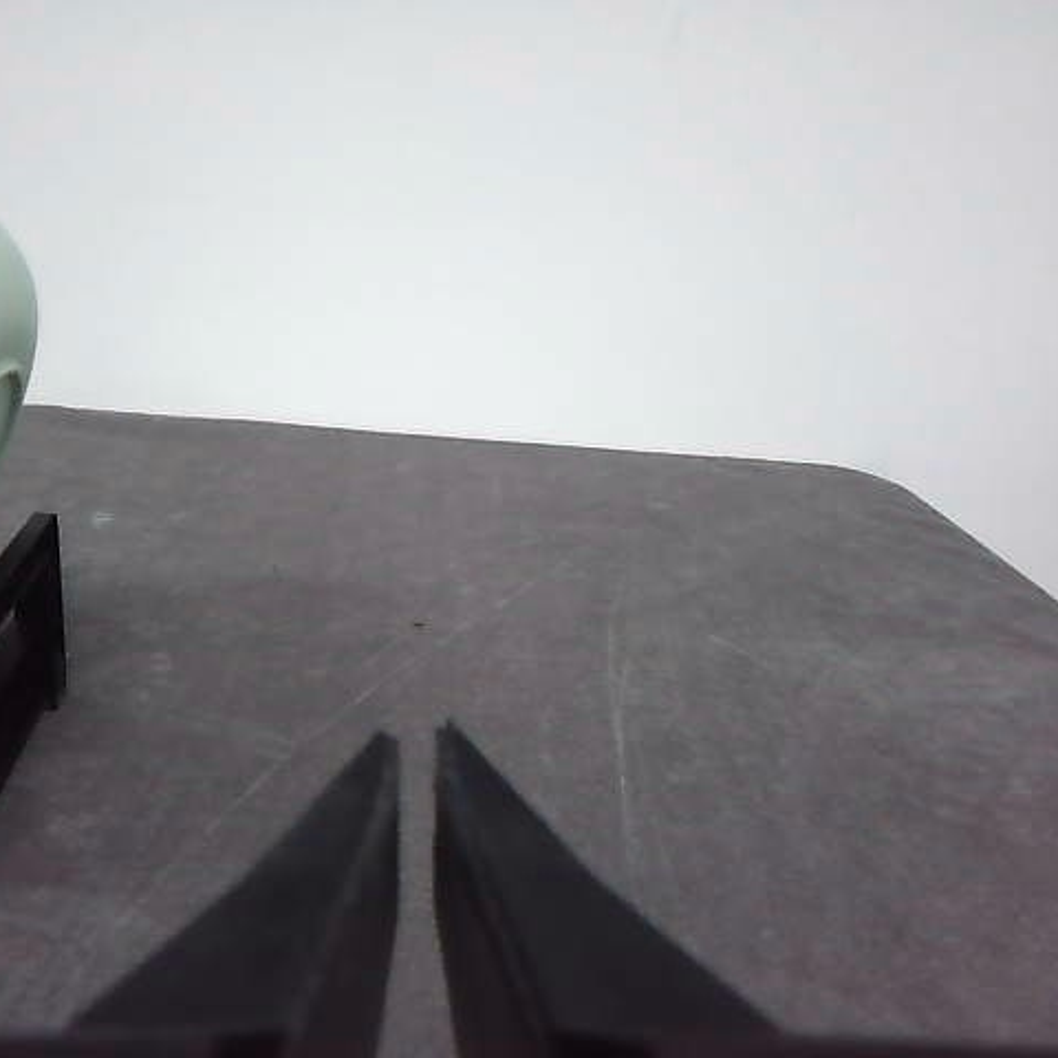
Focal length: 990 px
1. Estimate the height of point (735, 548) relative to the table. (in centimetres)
0.0
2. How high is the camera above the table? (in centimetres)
23.2
